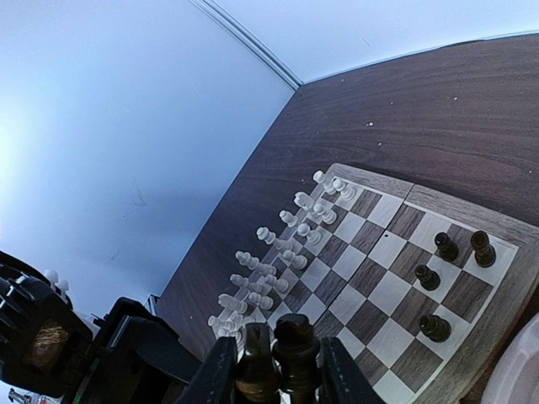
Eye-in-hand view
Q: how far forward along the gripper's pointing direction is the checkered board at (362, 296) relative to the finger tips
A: 12 cm
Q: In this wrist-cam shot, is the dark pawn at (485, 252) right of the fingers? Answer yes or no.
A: yes
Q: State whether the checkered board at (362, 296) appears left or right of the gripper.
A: right
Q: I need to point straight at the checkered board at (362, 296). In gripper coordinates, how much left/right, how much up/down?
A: right 8 cm / down 8 cm
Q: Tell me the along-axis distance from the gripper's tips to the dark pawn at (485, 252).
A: 7 cm
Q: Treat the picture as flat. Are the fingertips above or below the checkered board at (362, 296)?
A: below
